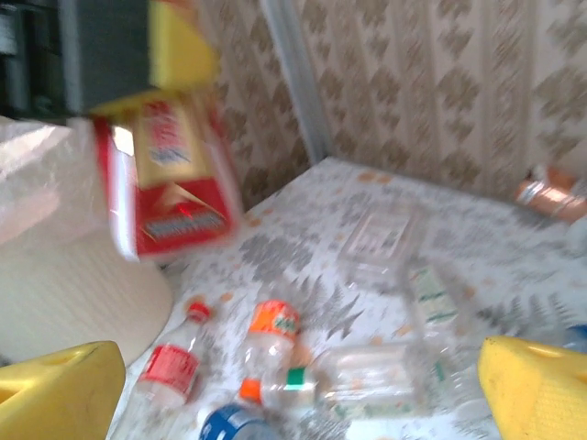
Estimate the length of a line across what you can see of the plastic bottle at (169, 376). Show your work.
Physical size ≈ 6.1 cm
Edges: (146, 364), (192, 389)
Size in pixels = √((192 − 146)² + (389 − 364)²) = 52 px
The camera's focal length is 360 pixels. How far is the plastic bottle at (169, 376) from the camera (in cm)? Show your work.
Distance = focal length × physical size / size in pixels = 360 × 6.1 / 52 = 42.2 cm
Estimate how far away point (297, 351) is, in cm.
44.4
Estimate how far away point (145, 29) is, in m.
0.15
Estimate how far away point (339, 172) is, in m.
0.77
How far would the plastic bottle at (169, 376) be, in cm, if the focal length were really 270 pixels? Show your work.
Distance = focal length × physical size / size in pixels = 270 × 6.1 / 52 = 31.7 cm
